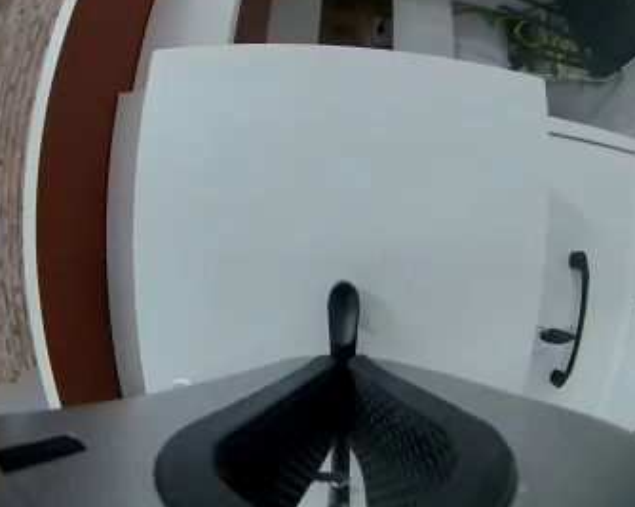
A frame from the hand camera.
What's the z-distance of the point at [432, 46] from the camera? Approximately 497 mm.
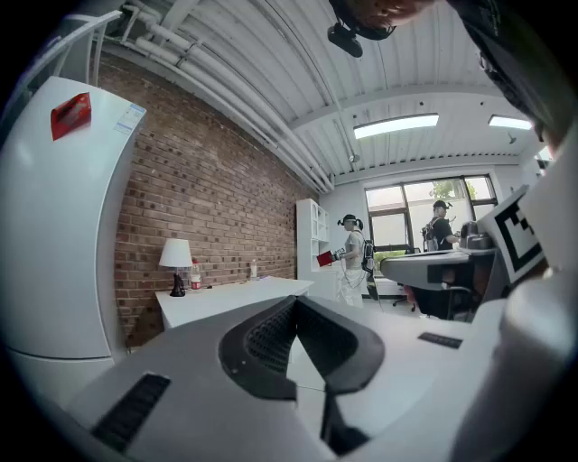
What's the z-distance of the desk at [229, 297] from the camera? Approximately 792 mm.
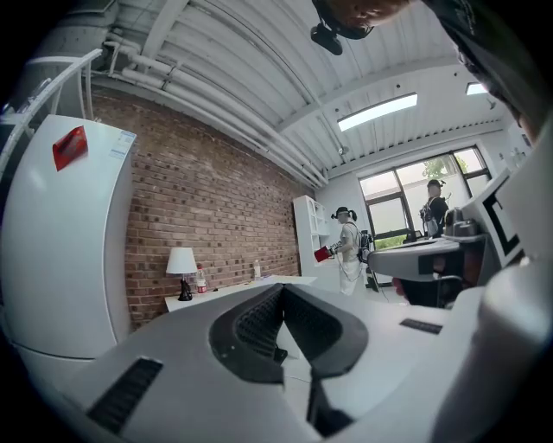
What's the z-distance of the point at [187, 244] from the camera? Approximately 914 mm.
